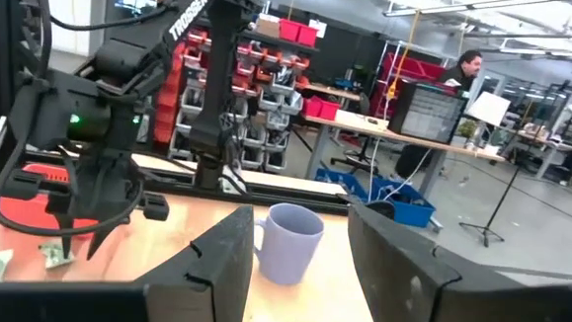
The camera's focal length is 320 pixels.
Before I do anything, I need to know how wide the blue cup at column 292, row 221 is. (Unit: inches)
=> I'd put it at 3.0 in.
